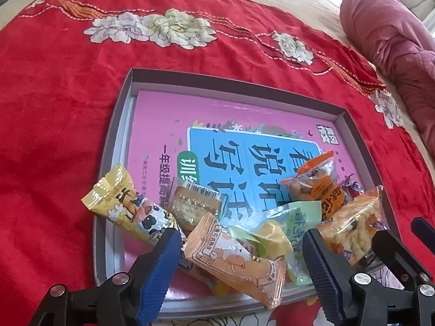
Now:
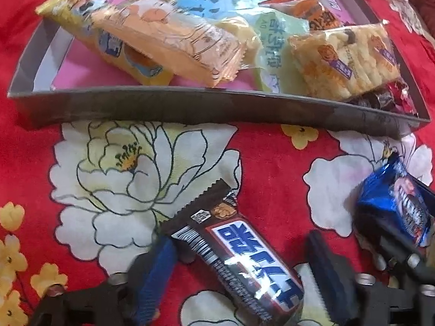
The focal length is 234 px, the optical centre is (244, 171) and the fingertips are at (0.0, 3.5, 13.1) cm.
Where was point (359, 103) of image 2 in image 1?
[352, 265]
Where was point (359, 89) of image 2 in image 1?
[354, 261]
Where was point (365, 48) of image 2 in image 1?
[363, 229]
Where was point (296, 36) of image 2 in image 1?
[315, 229]
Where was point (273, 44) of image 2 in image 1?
[297, 234]
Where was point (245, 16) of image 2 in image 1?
[278, 217]
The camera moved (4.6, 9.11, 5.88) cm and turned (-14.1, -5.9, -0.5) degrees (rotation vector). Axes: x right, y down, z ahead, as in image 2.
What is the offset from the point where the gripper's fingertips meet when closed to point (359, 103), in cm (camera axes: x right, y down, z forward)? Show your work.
Match in image 1: (352, 265)
Lens distortion: too large to triangulate
Estimated depth ≈ 14.7 cm
Right of the camera ≈ 8.2 cm
Down from the camera ≈ -4.8 cm
From the fingertips = (right, down, depth) - fingertips = (8.2, -4.8, 14.7) - (0.0, 3.5, 13.1) = (8.2, -8.3, 1.6) cm
Would the fingertips close on that exact spot? no
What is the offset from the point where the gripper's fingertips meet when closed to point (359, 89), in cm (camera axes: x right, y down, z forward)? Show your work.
Match in image 1: (354, 261)
Lens distortion: too large to triangulate
Estimated depth ≈ 13.4 cm
Right of the camera ≈ 7.6 cm
Down from the camera ≈ -5.4 cm
From the fingertips = (right, down, depth) - fingertips = (7.6, -5.4, 13.4) - (0.0, 3.5, 13.1) = (7.6, -8.9, 0.3) cm
Would the fingertips close on that exact spot? no
